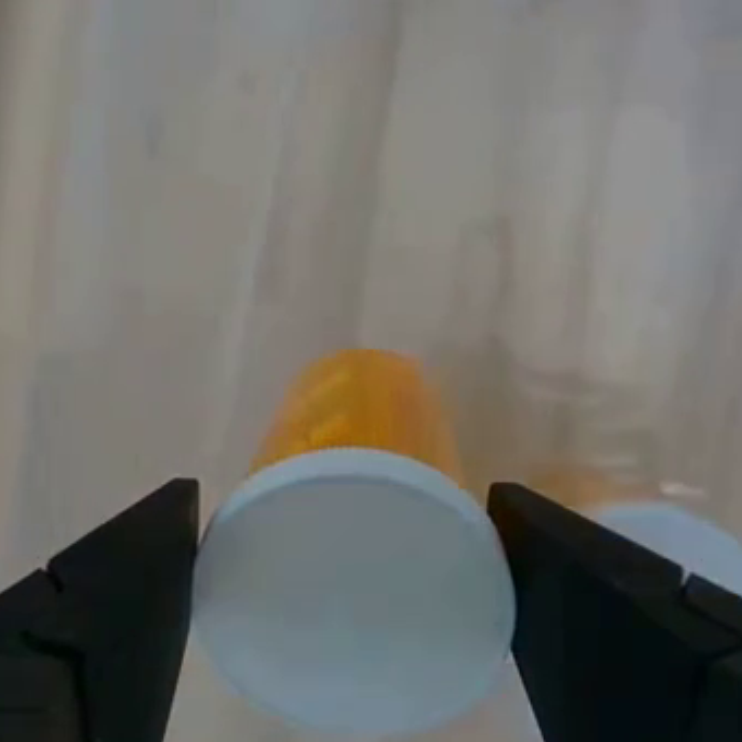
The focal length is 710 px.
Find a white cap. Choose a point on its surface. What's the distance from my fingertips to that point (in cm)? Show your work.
Where the fingertips would meet: pixel (354, 524), depth ≈ 11.0 cm
White cap: pixel (354, 601), depth ≈ 7.9 cm
Ahead = object depth − fingertip depth = 7.9 − 11.0 = -3.1 cm
Right of the fingertips ≈ -0.3 cm
Down from the fingertips ≈ 0.3 cm
Straight-line distance = √(ahead² + right² + down²) = √((-3.1)² + (-0.3)² + 0.3²) = 3.1 cm
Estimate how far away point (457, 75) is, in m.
0.171
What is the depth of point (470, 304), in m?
0.172
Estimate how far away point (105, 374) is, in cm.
19.3
